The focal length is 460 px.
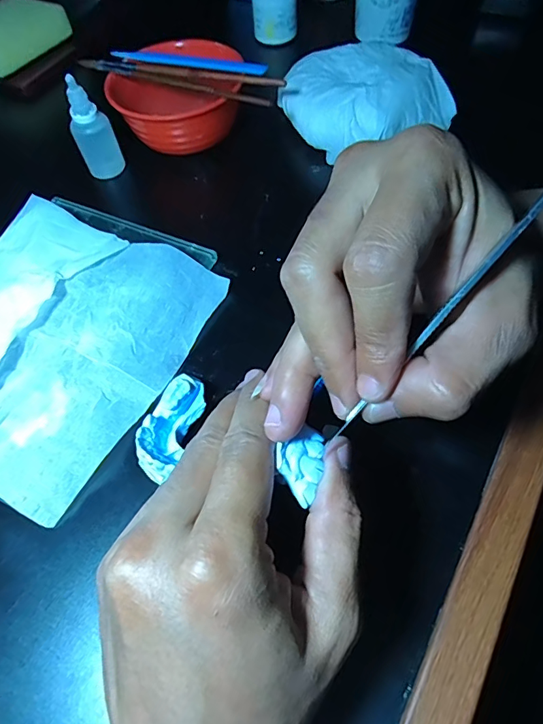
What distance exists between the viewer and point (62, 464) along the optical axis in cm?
24.3

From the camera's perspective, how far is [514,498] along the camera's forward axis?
0.23 meters

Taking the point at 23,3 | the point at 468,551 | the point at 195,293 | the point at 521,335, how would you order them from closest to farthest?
the point at 521,335 < the point at 468,551 < the point at 195,293 < the point at 23,3

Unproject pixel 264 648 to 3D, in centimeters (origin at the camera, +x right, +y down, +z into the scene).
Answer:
(-0.2, 8.3, 13.2)

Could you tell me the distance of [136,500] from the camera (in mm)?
244

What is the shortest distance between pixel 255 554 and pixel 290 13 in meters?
0.51

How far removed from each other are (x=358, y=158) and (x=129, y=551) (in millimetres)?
151

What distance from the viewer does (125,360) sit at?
0.27 metres

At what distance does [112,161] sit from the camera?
38.2 cm

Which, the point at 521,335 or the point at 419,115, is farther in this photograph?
the point at 419,115

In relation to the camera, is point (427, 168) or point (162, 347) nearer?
point (427, 168)

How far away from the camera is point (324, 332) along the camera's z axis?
15.4 centimetres

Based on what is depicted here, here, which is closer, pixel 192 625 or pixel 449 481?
pixel 192 625

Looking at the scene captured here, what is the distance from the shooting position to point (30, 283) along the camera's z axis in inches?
11.68

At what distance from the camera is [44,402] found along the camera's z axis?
0.863 feet

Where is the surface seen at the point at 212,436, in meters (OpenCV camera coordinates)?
(-0.023, 0.029, 0.178)

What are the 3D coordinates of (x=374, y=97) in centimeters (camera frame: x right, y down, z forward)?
(7.7, -20.1, 34.7)

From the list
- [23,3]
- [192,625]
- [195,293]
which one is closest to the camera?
[192,625]

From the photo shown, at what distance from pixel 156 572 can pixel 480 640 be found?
0.507 ft

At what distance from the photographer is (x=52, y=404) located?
0.26m

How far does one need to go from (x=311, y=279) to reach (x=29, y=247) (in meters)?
0.25

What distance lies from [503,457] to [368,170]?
0.549ft

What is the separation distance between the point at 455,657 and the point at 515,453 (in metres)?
0.10
